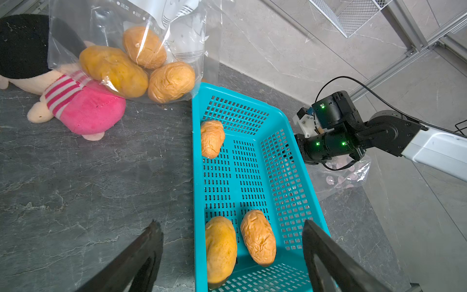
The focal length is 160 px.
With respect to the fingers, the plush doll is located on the left.
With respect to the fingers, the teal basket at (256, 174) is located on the right.
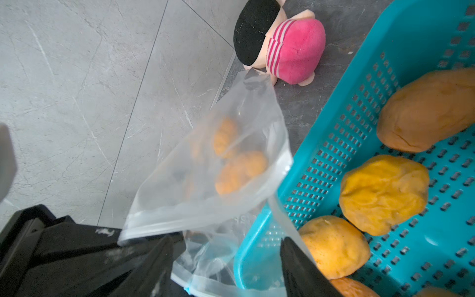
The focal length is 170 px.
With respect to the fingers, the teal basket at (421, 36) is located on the right.
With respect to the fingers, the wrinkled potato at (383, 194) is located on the right.
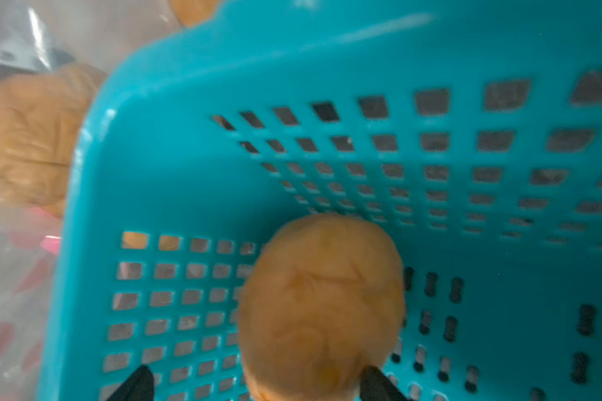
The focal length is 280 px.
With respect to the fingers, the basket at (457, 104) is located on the right.
